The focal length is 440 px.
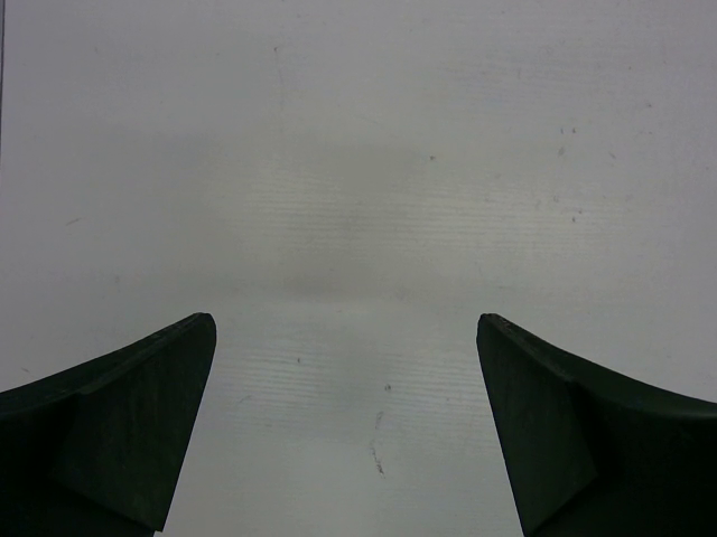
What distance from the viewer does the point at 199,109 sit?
28.4 centimetres

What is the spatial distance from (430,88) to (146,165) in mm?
192

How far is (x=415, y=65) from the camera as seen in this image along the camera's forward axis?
0.920ft

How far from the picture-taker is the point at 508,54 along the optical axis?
279 mm

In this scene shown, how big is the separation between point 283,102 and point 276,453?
0.761ft

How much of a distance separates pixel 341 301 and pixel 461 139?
13.1 cm

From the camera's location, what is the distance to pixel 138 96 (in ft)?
0.931

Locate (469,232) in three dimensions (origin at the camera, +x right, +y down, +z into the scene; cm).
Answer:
(7.0, -2.7, 28.4)

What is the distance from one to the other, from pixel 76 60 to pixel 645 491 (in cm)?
36.1

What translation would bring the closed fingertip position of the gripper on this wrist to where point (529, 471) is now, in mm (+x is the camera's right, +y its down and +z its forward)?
(46, 31, -44)

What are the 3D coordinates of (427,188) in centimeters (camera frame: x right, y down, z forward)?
(4.3, -5.6, 28.3)

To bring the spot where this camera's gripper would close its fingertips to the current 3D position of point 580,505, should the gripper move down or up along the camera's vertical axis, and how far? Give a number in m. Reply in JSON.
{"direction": "down", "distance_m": 0.027}

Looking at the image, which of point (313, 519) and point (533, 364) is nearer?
point (533, 364)

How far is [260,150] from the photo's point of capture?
0.284 m

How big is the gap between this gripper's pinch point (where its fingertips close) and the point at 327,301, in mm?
139

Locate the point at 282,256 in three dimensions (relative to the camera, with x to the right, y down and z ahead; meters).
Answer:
(-0.051, -0.012, 0.286)

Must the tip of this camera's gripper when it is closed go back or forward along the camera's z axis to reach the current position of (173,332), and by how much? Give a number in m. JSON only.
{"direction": "back", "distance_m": 0.028}

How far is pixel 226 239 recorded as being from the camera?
0.287 metres

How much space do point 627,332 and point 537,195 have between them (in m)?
0.109

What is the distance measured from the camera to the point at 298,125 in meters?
0.283

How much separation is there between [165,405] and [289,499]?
214mm

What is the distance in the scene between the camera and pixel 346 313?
11.31 inches

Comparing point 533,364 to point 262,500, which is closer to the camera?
point 533,364

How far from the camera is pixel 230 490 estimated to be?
293mm
